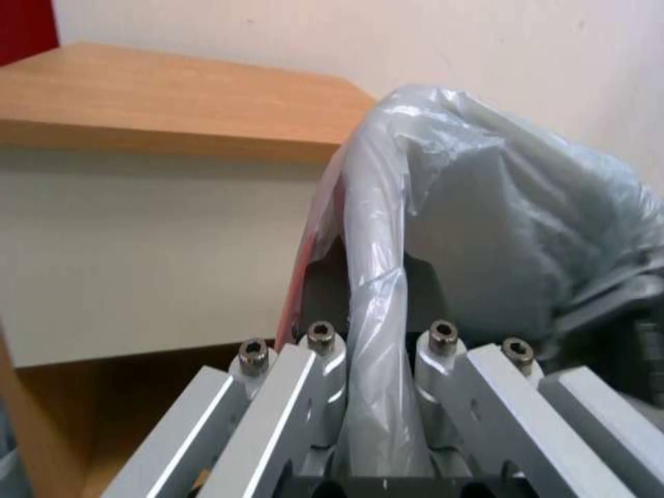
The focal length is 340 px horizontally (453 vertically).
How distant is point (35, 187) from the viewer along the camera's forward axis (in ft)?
0.740

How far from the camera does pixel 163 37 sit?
1.698ft

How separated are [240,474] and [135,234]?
24.6 centimetres

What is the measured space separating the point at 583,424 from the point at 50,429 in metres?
0.448

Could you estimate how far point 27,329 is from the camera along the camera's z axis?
0.865 feet

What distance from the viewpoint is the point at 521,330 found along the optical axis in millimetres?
177

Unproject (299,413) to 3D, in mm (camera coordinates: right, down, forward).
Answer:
(-8, 28, 77)

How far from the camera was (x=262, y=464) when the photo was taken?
62mm

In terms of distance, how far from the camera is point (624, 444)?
0.207 ft

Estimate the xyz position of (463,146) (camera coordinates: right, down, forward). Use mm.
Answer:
(50, -29, 130)

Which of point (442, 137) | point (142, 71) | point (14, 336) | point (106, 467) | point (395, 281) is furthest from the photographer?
point (106, 467)

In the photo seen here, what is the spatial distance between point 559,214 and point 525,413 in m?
0.109

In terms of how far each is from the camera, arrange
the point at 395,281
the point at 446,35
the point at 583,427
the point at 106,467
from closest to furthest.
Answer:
the point at 583,427 < the point at 395,281 < the point at 106,467 < the point at 446,35

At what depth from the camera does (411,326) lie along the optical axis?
100 mm

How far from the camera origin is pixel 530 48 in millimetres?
726

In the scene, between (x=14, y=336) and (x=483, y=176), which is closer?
(x=483, y=176)

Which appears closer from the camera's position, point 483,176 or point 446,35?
point 483,176

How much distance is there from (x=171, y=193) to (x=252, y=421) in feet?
0.730

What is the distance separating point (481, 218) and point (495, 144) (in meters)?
0.026

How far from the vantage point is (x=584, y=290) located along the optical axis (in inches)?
6.41

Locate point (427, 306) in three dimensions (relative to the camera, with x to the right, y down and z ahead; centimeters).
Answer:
(3.0, 1.4, 10.6)
